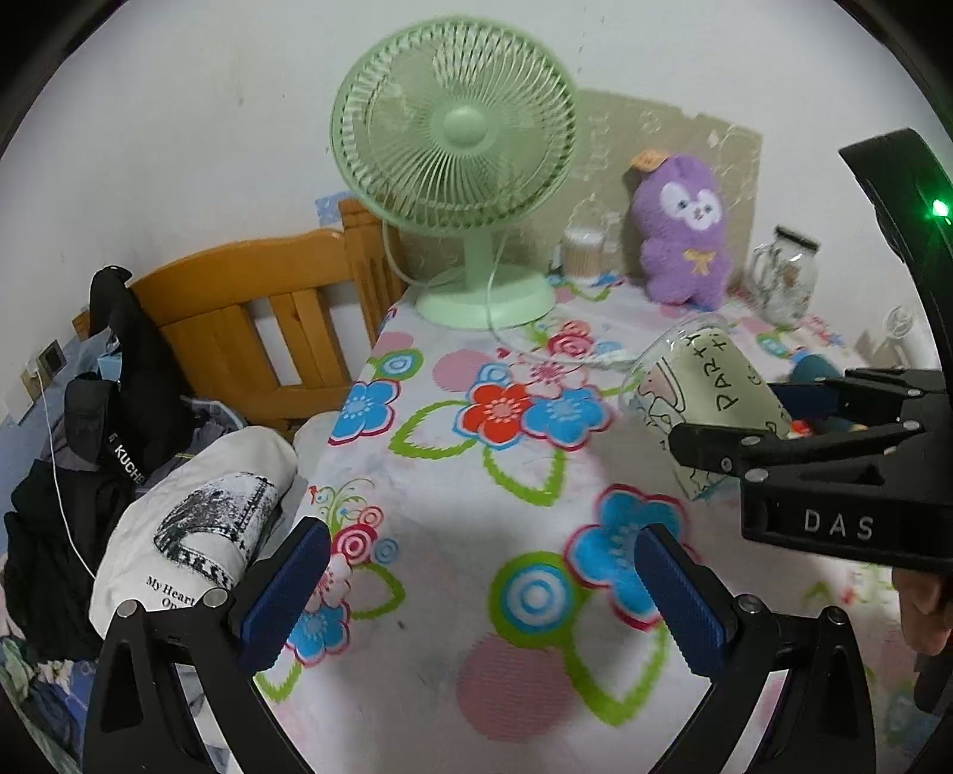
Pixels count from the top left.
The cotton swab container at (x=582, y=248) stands 0.07 m high.
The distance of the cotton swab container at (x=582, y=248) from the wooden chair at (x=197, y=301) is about 0.65 m.
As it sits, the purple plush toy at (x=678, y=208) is 0.18 m tall.
